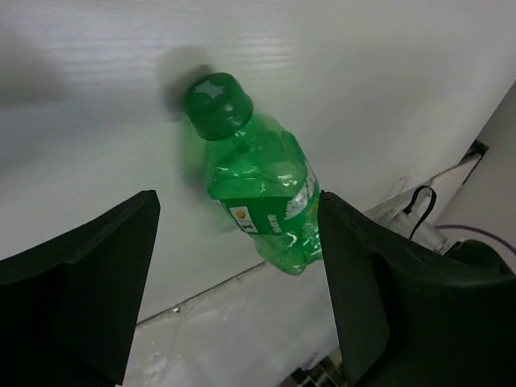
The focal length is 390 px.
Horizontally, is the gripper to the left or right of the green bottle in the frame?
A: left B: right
A
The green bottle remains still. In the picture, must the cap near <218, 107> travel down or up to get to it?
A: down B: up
A
